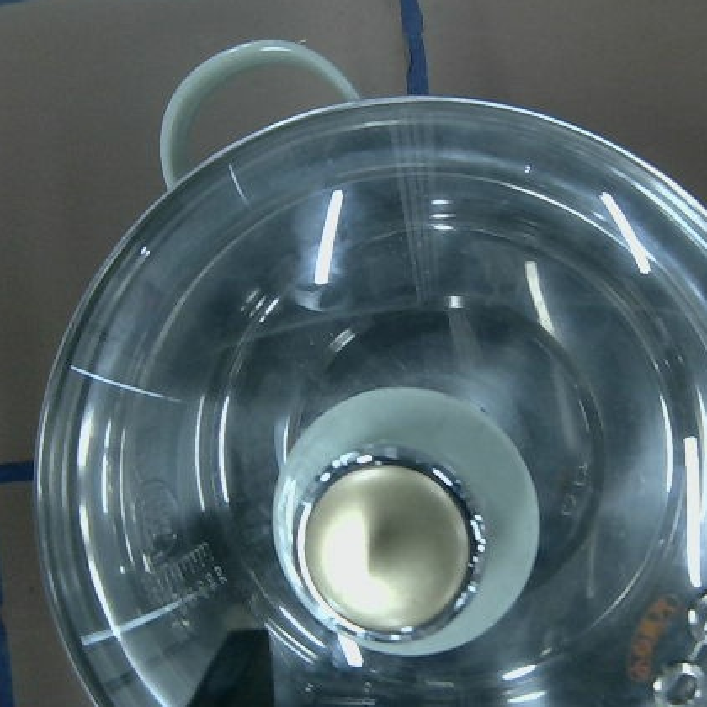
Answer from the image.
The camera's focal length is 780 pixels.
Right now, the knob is 3 cm from the gripper tips.
